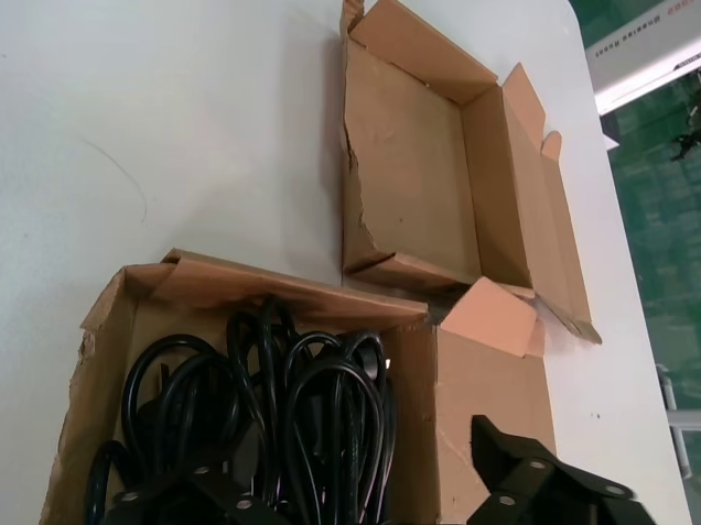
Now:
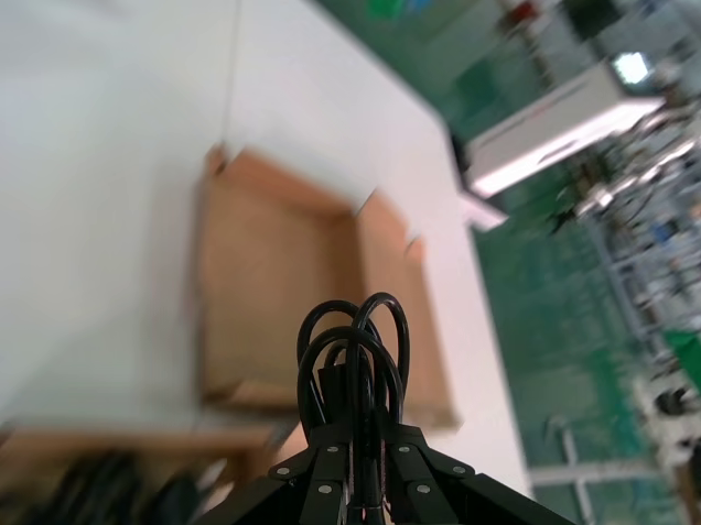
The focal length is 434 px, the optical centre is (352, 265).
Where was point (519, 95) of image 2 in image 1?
[640, 2]
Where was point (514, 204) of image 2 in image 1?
[624, 130]
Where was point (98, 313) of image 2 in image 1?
[240, 164]
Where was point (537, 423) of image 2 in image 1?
hidden
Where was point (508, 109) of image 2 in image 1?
[624, 20]
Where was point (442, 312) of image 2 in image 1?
[577, 218]
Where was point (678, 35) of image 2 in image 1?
out of view
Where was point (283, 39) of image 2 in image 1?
out of view
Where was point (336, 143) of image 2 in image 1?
[466, 17]
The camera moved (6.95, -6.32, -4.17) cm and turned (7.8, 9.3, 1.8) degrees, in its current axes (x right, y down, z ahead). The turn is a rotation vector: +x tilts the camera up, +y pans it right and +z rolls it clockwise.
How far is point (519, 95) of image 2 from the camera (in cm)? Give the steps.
In image 1: (640, 2)
Lens distortion: small
Without the rotation = (640, 2) rotated by (-7.8, -9.3, -1.8) degrees = (527, 88)
Parallax in x = 527 - 519 = 8 px, too small to triangulate
Depth ≈ 423.6 cm
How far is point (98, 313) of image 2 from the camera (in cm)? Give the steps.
In image 1: (240, 164)
Lens distortion: small
Without the rotation = (240, 164) rotated by (-7.8, -9.3, -1.8) degrees = (162, 226)
Parallax in y = 226 - 313 = -87 px
Pixels from centre = 226 - 265 = -39 px
Depth = (focal length * move down - pixels from centre * move ahead) / parallax = (434 * (-6.32) - (-39) * (-4.17)) / (-87) = (-2742.88 - 162.63) / (-87) = -2905.51 / (-87) = 33.4 cm
